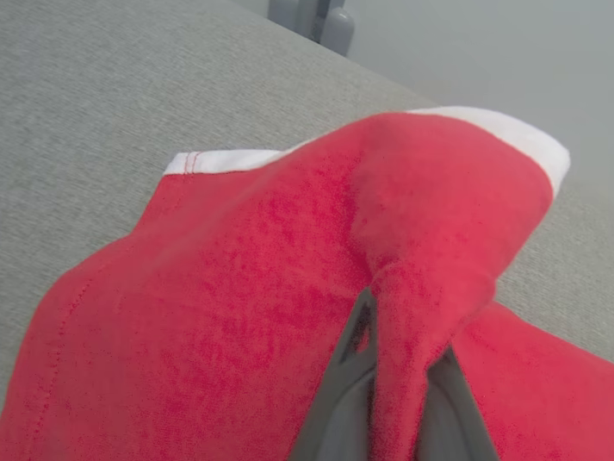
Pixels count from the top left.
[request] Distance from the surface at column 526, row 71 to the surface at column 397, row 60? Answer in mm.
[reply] around 168 mm
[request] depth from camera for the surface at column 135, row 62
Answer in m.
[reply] around 0.292 m
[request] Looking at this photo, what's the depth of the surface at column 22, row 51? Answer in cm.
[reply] around 27.5 cm
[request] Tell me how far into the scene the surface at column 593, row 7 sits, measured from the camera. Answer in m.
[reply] around 0.425 m
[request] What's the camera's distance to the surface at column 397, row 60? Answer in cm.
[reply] around 56.8 cm
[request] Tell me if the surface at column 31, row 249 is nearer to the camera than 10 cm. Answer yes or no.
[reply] no
